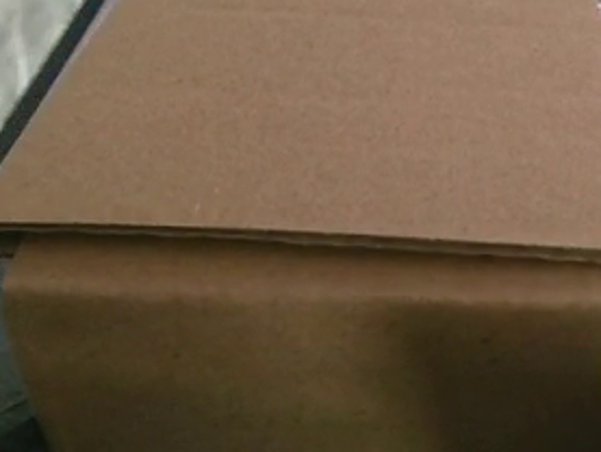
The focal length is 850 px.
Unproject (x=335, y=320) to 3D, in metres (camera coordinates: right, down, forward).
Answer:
(0.003, 0.007, 0.067)

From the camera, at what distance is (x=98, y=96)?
0.278 ft

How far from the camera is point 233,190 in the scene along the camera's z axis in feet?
0.236

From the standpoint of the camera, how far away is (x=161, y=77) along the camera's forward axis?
0.287ft

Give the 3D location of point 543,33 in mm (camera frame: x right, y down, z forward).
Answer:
(28, -22, 94)

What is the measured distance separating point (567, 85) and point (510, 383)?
33 millimetres

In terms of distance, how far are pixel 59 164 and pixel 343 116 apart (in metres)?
0.026

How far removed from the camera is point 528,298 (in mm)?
66

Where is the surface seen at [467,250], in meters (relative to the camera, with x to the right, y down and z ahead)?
(0.013, 0.002, 0.067)

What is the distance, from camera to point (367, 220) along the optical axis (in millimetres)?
68

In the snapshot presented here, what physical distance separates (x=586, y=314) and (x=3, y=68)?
33.1 cm

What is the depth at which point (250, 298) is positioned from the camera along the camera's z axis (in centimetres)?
6.7

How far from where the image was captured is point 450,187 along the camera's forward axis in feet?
0.234

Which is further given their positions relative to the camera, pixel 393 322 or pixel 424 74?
pixel 424 74

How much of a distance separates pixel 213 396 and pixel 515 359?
0.025 meters

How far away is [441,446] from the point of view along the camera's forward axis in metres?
0.074

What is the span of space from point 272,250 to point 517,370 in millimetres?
22

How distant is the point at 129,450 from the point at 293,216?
0.087ft

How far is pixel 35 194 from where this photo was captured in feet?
0.240
